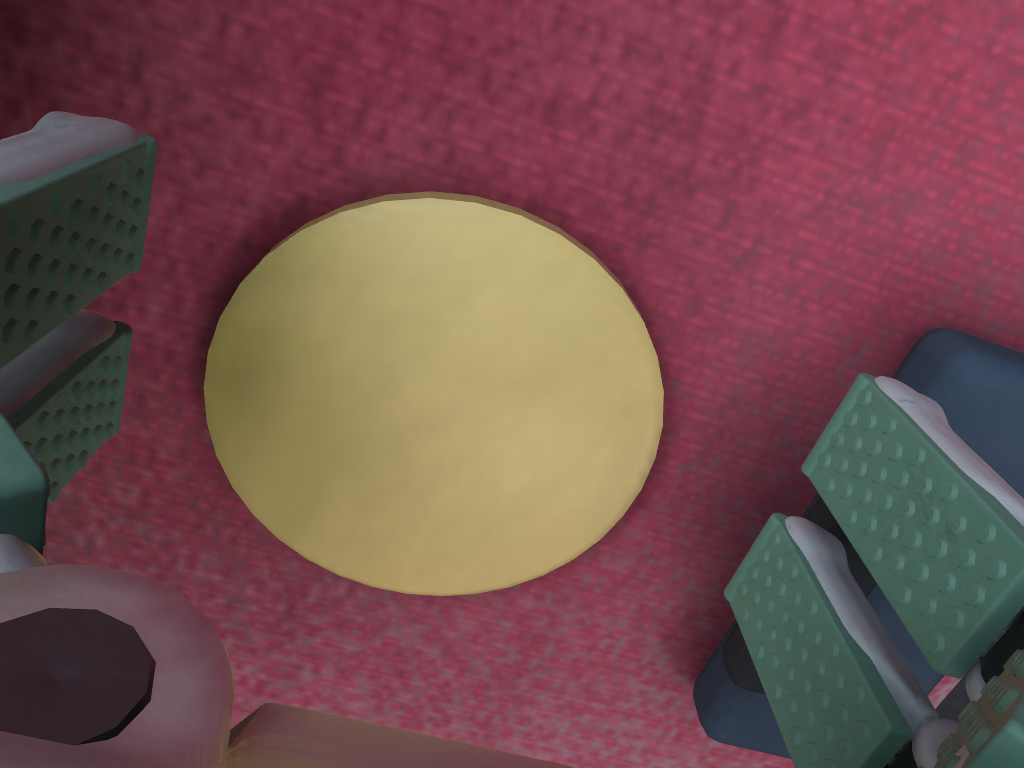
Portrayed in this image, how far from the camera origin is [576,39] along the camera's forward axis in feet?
0.457

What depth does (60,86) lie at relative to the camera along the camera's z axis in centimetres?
14.1

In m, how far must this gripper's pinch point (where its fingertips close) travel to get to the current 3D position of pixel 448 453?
0.046

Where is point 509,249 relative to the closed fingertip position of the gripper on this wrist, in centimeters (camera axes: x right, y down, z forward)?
(0.4, -2.9, 2.1)

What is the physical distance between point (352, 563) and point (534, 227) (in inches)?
3.63

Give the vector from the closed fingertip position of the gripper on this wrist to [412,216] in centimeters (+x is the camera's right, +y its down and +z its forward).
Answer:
(-1.4, -3.4, 1.8)

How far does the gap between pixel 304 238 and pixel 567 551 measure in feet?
0.307

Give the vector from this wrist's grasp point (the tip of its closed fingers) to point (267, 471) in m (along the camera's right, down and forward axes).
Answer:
(-0.050, 0.017, 0.044)

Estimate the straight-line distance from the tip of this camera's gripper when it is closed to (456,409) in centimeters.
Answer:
3.8

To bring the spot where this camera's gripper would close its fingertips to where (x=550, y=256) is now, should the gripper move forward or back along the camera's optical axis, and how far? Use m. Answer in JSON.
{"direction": "forward", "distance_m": 0.022}

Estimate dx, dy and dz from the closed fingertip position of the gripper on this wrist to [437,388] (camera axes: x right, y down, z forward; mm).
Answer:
(-11, -2, 35)

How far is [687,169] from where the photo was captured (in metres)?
0.151

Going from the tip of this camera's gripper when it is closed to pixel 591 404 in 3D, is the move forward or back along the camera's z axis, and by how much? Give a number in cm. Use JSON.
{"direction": "forward", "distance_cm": 3.8}

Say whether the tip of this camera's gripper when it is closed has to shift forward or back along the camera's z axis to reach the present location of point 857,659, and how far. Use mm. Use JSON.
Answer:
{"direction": "back", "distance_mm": 18}

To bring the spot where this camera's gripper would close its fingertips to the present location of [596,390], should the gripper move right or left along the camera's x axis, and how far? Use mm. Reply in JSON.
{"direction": "right", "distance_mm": 22}

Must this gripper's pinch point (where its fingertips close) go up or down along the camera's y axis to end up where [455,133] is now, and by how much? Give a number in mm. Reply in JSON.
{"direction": "up", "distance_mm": 50}

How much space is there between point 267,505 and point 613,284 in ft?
0.304

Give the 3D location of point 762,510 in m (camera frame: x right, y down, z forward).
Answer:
(0.061, 0.031, 0.190)

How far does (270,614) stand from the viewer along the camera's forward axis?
20.3 cm

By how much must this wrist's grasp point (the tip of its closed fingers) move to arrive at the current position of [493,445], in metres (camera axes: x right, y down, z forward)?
(0.000, 0.011, 0.042)
